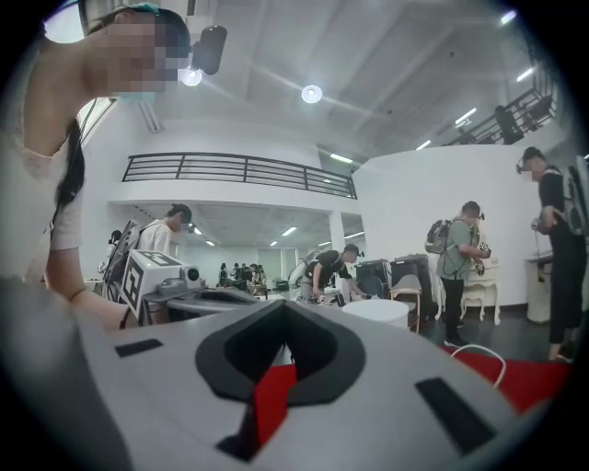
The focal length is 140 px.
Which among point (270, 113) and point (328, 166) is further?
point (328, 166)

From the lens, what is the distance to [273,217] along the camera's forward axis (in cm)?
374.8

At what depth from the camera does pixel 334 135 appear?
4285 millimetres

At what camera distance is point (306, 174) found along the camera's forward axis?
3.296m

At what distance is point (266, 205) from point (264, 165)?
1.043 metres

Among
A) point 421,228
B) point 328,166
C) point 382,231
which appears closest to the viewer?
point 421,228

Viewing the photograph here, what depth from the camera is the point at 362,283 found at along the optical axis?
6.743 ft

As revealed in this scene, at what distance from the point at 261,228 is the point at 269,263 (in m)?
2.329

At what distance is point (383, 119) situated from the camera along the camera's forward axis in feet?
11.919

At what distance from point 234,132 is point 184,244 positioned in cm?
523.4

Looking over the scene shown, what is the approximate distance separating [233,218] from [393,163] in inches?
160.90

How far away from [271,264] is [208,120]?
5.817m

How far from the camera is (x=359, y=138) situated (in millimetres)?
4554

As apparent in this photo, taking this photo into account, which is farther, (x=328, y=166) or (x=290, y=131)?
(x=328, y=166)

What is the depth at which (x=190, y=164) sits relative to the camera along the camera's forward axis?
2.403 meters

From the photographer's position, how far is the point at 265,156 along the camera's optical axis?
3091 millimetres

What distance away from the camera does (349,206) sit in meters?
3.311

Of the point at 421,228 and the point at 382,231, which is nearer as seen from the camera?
the point at 421,228

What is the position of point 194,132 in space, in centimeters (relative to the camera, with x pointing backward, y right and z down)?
(-261.3, -247.5, -252.6)

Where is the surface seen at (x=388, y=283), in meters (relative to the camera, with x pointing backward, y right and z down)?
(-2.135, 1.716, 0.909)

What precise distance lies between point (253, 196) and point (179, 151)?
7.129 ft

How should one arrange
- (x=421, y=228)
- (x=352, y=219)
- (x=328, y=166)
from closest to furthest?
(x=421, y=228), (x=352, y=219), (x=328, y=166)

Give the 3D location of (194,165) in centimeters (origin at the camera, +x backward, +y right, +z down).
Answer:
(-243.5, -209.9, -145.4)
